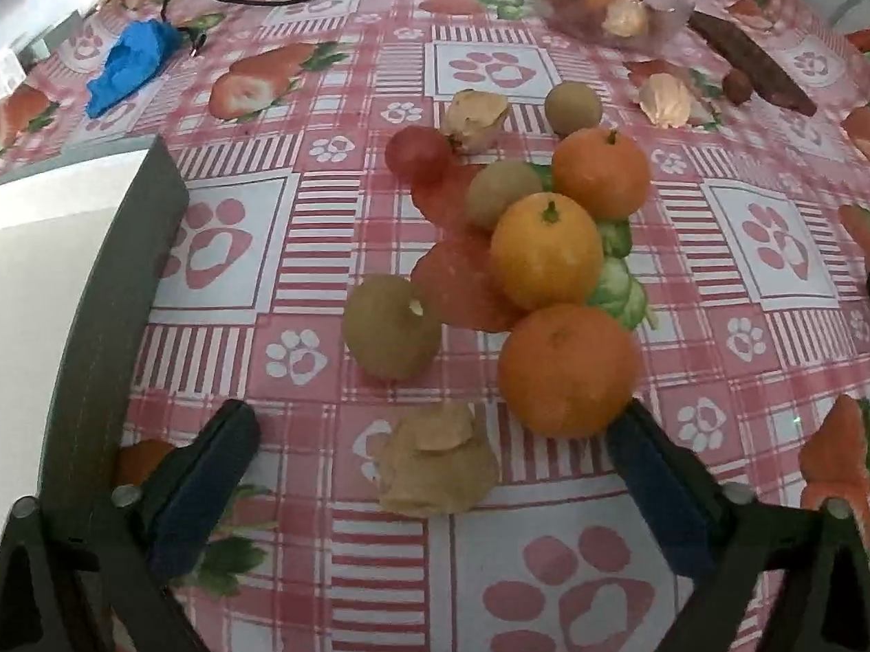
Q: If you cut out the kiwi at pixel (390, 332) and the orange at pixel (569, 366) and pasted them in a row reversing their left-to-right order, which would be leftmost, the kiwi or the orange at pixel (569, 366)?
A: the orange
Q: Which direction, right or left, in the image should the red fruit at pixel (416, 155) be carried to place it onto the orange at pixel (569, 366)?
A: right
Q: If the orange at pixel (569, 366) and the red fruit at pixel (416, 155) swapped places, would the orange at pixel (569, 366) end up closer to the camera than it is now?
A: no
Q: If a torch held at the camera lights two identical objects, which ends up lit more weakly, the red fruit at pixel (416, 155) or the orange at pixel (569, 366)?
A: the red fruit
